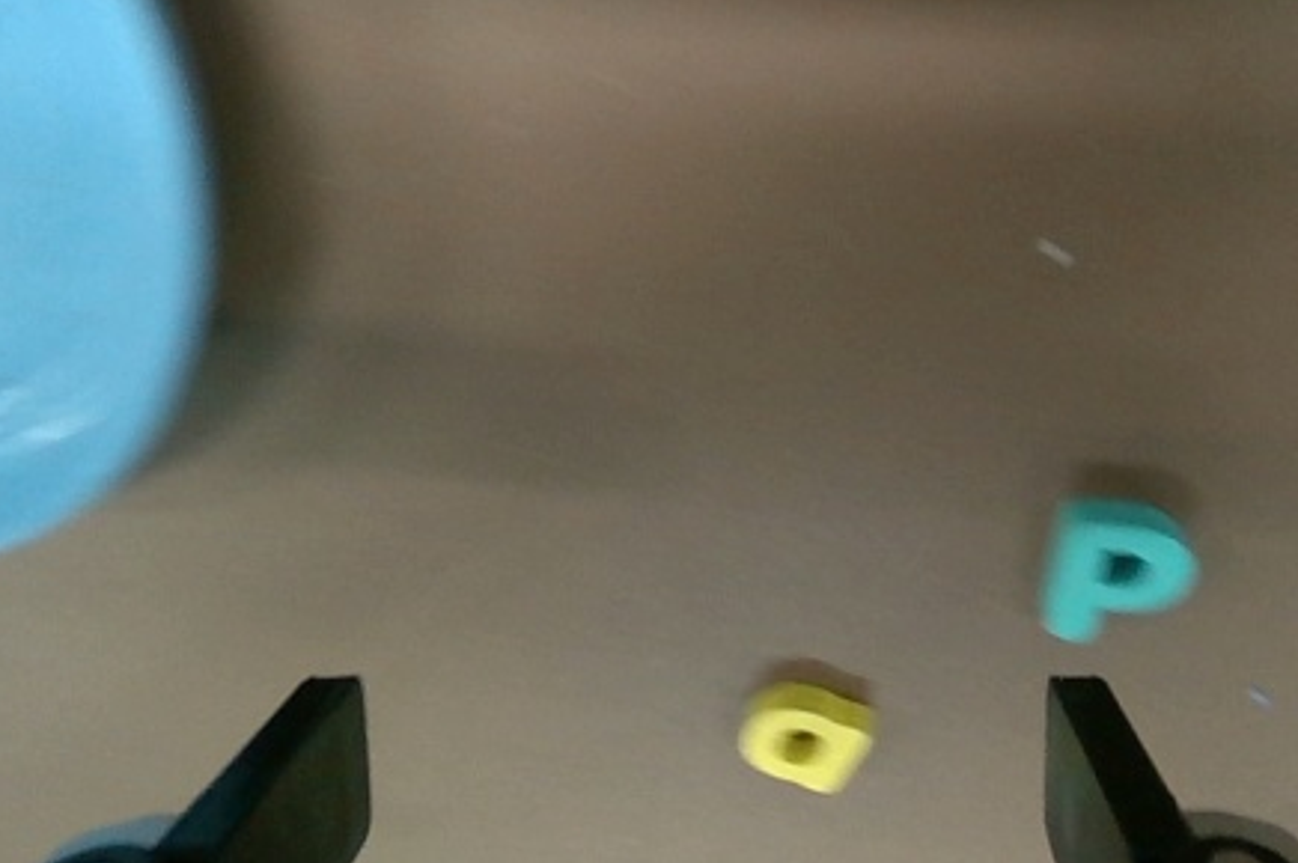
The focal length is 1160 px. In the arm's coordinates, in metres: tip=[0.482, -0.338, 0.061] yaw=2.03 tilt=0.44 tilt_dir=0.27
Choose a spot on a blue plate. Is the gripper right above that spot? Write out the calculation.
Blue plate: at (16, 221)
Where the gripper would land: (759, 407)
Gap right in the picture ≈ -0.133 m
Gap up in the picture ≈ 0.041 m
Picture right, in the arm's axes = (cos(yaw), sin(yaw)) = (cos(2.03), sin(2.03)) = (-0.443, 0.896)
Picture up, in the arm's axes = (-sin(yaw), cos(yaw)) = (-0.896, -0.443)
Move = gap right · picture right + gap up · picture up = -0.133 · (-0.443, 0.896) + 0.041 · (-0.896, -0.443) = (0.022, -0.137) m
Target = tip + move = (0.482, -0.338) + (0.022, -0.137) = (0.504, -0.475) m
Length of the move = √(0.022² + (-0.137)²) = 0.139 m
Lined up (within 0.02 m)? 0.139 ≥ 0.02, so no
